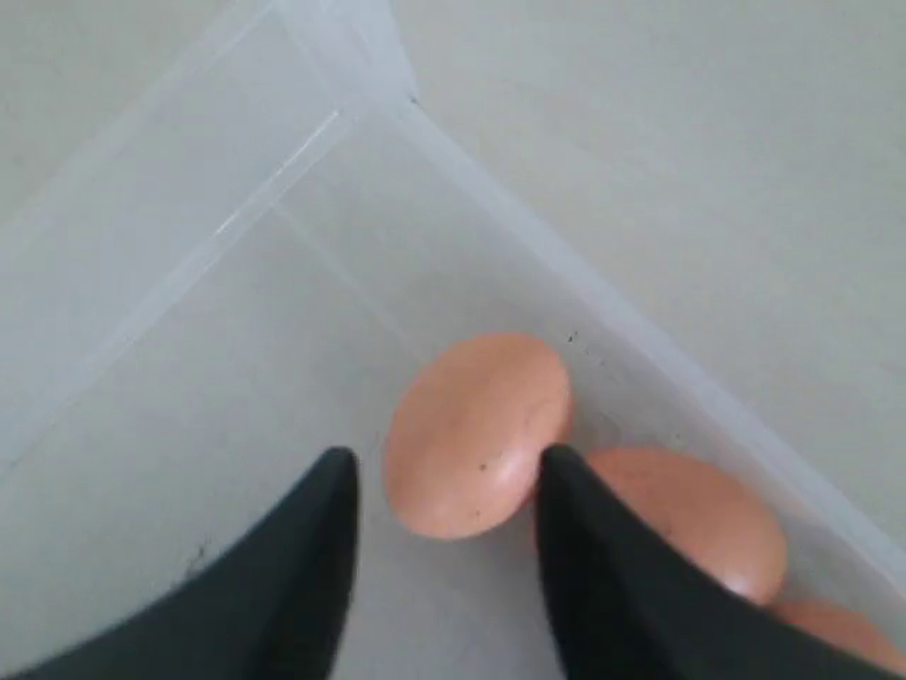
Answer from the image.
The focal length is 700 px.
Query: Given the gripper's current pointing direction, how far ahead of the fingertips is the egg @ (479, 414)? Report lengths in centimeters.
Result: Estimated 4.6 centimeters.
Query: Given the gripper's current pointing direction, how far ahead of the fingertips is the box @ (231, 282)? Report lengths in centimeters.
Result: Estimated 12.0 centimeters.
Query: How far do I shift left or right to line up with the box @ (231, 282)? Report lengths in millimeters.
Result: 71 millimeters to the left, more or less.
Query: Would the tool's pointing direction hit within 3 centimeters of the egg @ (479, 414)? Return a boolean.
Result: true
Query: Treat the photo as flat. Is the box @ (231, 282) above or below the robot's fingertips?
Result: The box @ (231, 282) appears above the robot's fingertips in the photo.
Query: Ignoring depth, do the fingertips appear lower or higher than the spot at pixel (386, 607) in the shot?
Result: In the shot, the fingertips appear higher than the spot at pixel (386, 607).
